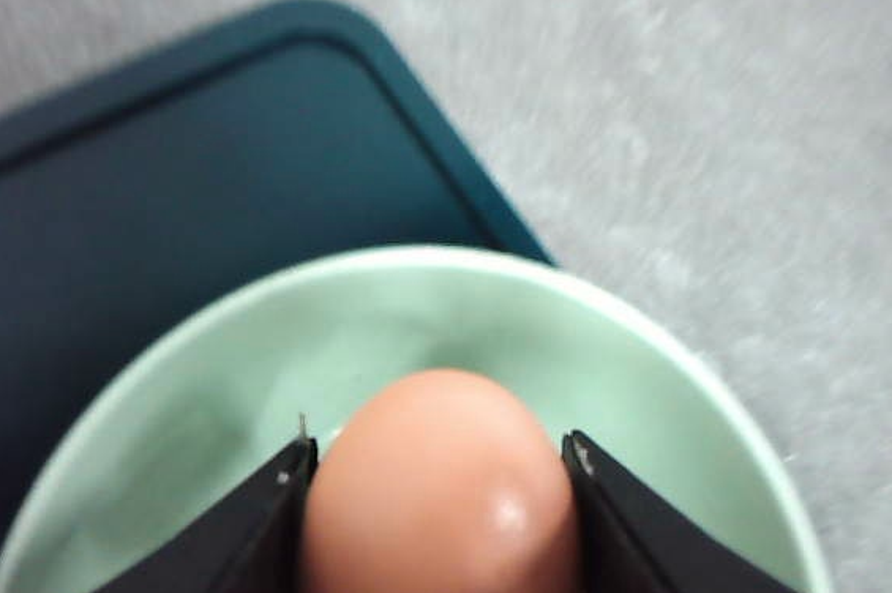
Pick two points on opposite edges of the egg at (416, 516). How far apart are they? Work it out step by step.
Real size ≈ 3.9 cm
Edges: (305, 516), (575, 516)
Size in the image = 575 − 305 = 270 px
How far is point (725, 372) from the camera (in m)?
0.206
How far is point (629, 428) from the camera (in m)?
0.148
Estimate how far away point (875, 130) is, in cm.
24.5
